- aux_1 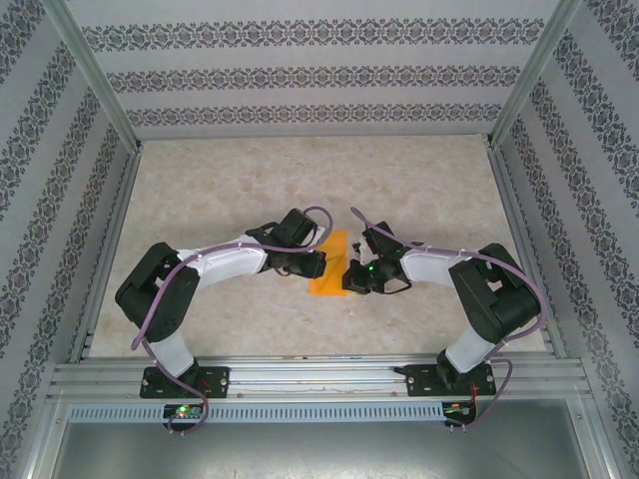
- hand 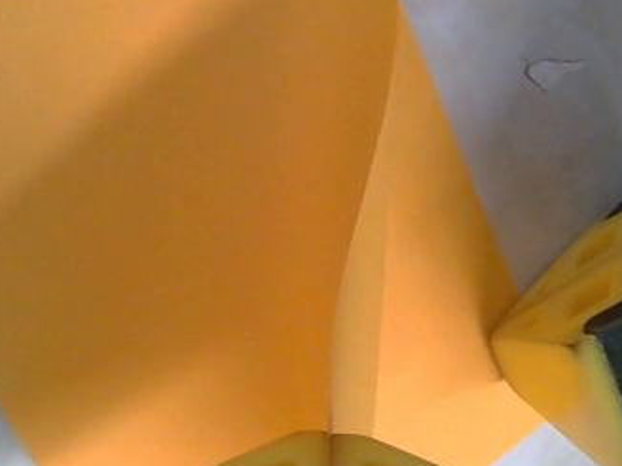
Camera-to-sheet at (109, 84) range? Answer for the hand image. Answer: Roughly 4.9 inches
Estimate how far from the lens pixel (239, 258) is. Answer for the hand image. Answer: Roughly 5.3 inches
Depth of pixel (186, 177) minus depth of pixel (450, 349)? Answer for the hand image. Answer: Roughly -1.0 inches
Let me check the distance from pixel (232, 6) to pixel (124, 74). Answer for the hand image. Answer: Roughly 0.9 inches
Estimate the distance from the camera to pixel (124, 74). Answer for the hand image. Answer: Roughly 4.9 inches
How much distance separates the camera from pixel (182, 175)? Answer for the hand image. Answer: Roughly 5.1 inches
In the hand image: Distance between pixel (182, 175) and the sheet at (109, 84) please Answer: Roughly 0.8 inches
